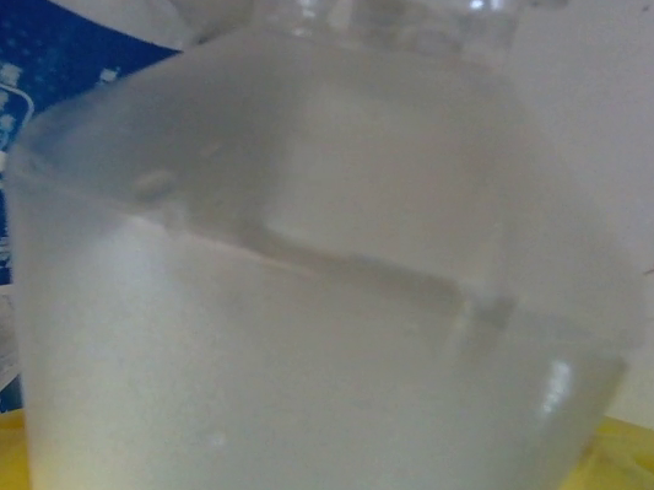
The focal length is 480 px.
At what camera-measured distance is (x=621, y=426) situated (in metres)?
0.082

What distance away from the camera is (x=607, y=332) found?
81mm

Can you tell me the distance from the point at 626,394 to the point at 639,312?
0.62 inches

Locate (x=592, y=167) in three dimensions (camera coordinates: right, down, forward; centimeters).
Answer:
(4.0, -1.2, 7.5)

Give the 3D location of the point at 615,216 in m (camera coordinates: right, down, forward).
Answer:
(0.044, -0.004, 0.076)

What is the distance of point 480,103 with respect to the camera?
73 millimetres

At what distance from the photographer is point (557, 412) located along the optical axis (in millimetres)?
85

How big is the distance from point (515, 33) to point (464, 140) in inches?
0.65

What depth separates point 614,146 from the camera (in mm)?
73

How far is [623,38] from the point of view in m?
0.068

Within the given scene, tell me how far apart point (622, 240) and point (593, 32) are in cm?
3.1

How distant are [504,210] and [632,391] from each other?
0.040 metres

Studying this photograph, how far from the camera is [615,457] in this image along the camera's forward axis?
71 mm

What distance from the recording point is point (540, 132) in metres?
0.074

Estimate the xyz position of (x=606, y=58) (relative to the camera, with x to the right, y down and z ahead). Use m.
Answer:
(0.039, -0.026, 0.069)

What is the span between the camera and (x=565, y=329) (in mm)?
81
